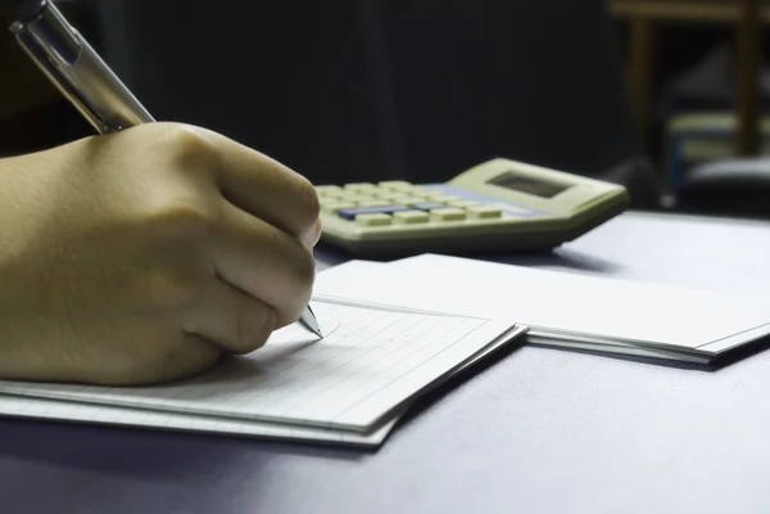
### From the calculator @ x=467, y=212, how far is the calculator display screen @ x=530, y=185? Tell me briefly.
Somewhere around 6 cm.

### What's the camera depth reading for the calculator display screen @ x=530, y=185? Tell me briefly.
Roughly 80 cm from the viewpoint.

